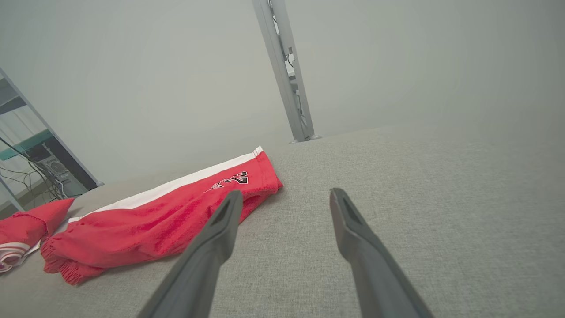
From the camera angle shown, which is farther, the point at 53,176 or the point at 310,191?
the point at 53,176

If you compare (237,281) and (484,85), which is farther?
(484,85)

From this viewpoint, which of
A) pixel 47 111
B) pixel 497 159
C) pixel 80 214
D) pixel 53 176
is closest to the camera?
pixel 497 159

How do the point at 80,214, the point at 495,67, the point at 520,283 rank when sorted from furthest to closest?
the point at 495,67
the point at 80,214
the point at 520,283

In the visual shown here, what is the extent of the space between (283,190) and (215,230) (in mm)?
196

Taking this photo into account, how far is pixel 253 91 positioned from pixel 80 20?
53.9 cm

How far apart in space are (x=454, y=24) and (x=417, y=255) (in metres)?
0.558

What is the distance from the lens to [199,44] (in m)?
0.586

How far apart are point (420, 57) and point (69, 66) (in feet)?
3.400

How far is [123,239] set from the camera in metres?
0.224

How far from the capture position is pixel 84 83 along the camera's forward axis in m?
0.699

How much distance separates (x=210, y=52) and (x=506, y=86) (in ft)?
2.508

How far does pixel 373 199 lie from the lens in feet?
0.722

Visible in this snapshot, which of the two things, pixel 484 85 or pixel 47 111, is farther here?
pixel 47 111

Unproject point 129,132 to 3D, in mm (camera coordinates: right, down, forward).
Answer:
(-563, -96, 791)

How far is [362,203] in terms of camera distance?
8.63 inches

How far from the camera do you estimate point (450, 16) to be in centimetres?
45.9

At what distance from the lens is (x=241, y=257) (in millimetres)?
204

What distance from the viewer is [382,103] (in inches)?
23.31

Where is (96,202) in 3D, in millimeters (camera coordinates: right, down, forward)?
(-386, 92, 441)

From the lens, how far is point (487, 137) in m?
0.263

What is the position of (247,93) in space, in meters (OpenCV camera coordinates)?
(-0.100, -0.190, 0.641)

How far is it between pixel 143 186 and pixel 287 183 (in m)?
0.321
